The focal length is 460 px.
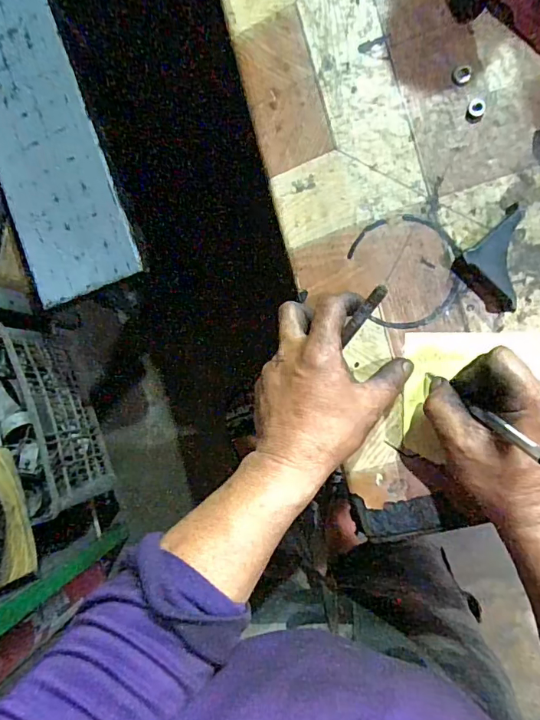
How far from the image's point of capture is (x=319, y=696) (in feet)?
0.864

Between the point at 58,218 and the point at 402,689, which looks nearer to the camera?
the point at 402,689

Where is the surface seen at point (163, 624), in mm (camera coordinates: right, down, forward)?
(-62, 155, 262)

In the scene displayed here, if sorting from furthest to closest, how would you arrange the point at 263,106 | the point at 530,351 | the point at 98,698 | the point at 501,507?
the point at 263,106 > the point at 530,351 > the point at 501,507 > the point at 98,698

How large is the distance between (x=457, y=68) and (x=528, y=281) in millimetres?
182

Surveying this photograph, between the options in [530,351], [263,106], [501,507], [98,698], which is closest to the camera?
[98,698]

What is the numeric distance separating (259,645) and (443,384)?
23.8 cm

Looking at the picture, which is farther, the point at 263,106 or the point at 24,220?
the point at 24,220

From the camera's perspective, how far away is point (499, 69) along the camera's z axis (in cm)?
38.4

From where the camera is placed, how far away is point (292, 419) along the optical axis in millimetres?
329

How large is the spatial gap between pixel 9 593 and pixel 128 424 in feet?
1.784

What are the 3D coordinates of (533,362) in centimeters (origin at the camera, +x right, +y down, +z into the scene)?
(21.0, 0.2, 37.6)

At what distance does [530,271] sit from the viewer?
374 mm

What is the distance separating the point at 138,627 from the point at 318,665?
0.408 ft

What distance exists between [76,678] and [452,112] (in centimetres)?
47.5

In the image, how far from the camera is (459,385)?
13.35 inches

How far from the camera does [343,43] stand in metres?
0.401

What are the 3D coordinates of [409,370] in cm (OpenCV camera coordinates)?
(11.2, 0.9, 37.6)

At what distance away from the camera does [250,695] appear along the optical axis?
26.4cm

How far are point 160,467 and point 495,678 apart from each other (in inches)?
40.90

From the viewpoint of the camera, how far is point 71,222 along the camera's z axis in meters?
0.832

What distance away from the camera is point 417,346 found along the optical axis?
385mm

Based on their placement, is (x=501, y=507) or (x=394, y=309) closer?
(x=501, y=507)
